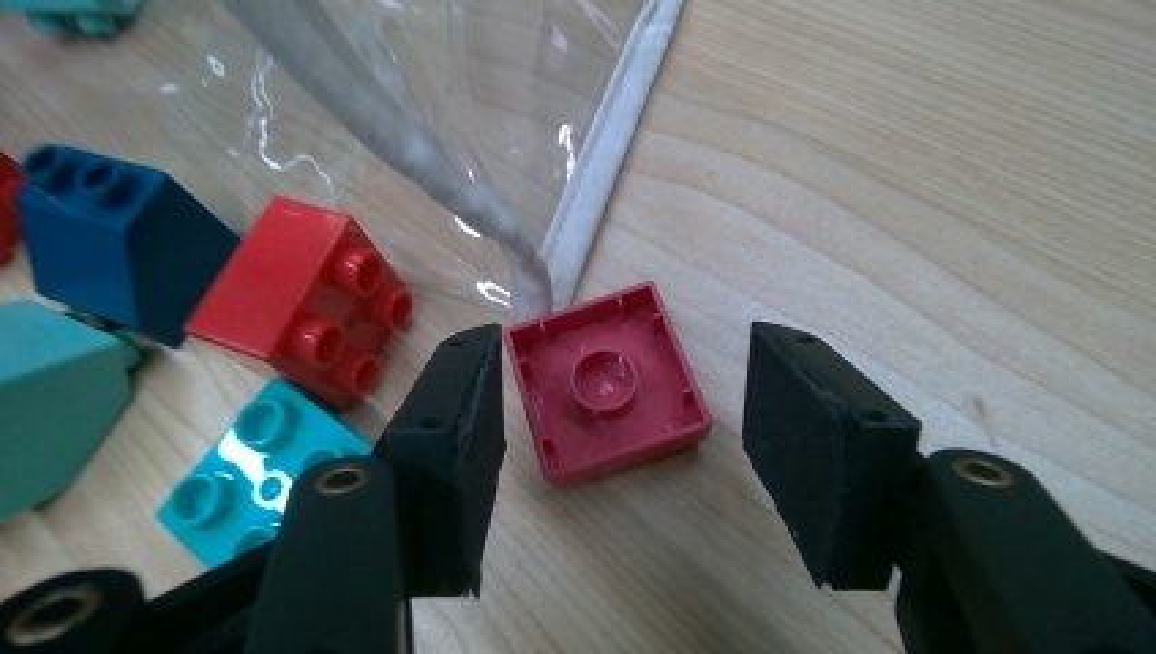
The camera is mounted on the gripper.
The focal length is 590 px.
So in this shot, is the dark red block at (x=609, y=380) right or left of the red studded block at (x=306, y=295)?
right
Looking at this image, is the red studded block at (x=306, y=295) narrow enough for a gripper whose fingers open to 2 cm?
no
